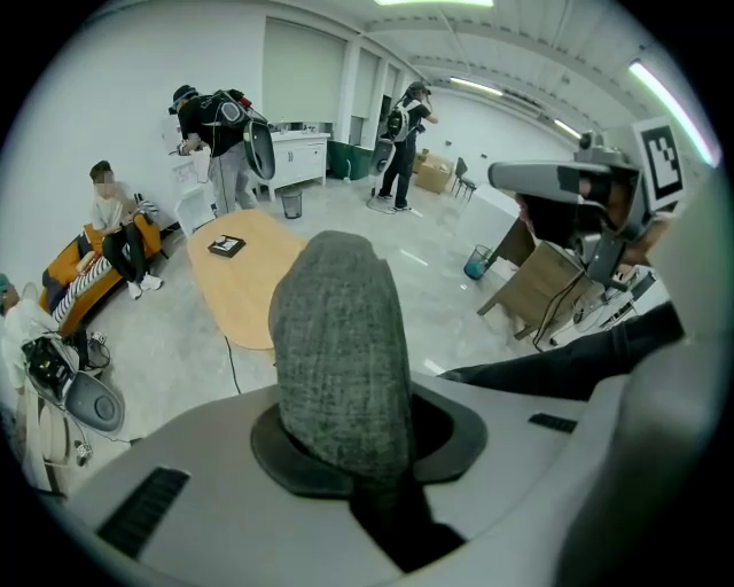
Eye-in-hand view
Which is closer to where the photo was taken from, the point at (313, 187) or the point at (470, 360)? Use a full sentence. Of the point at (313, 187) and the point at (470, 360), the camera is closer to the point at (470, 360).
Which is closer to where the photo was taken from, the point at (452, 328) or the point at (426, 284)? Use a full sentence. Of the point at (452, 328) and the point at (426, 284), the camera is closer to the point at (452, 328).
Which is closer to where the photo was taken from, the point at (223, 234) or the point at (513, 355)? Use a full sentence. Of the point at (223, 234) and the point at (513, 355), the camera is closer to the point at (223, 234).
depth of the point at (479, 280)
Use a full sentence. The image puts the point at (479, 280) at a depth of 145.1 cm.
